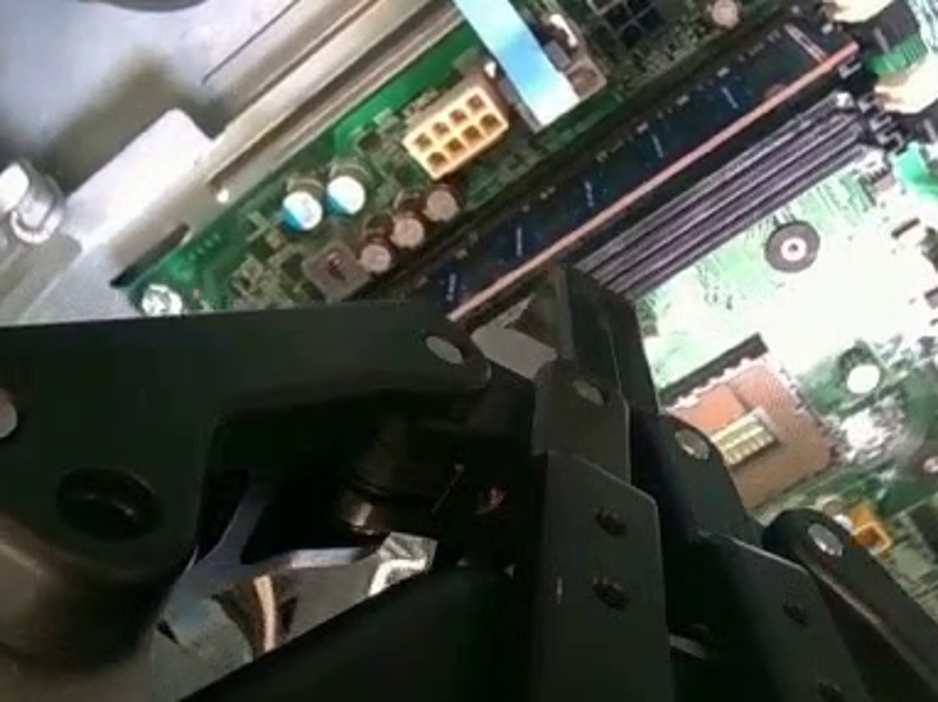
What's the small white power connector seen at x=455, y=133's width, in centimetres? approximately 1.3 cm
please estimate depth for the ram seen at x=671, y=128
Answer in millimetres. approximately 175 mm
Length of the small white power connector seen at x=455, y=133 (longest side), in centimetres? approximately 2.0 cm
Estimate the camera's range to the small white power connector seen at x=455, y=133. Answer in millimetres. approximately 183 mm
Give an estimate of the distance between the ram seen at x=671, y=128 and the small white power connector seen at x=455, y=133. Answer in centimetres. approximately 4.0 cm
